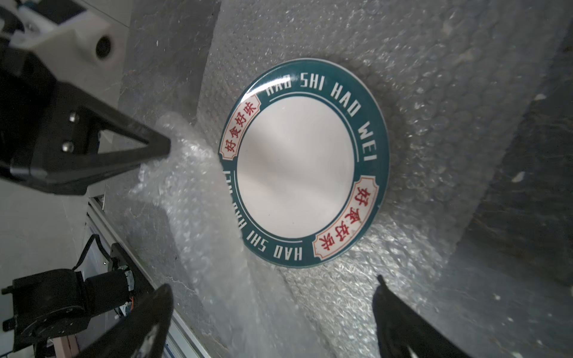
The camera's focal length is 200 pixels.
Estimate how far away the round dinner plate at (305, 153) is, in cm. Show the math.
Physical span ≈ 18.2 cm
Edges: (280, 64), (335, 258)
Span in the image = √((335 - 280)² + (258 - 64)²) = 202 px
Depth = focal length · physical span / span in the image = 200 · 18.2 / 202 = 18.0 cm
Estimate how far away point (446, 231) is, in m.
0.141
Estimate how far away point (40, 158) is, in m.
0.131
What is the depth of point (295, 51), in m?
0.215
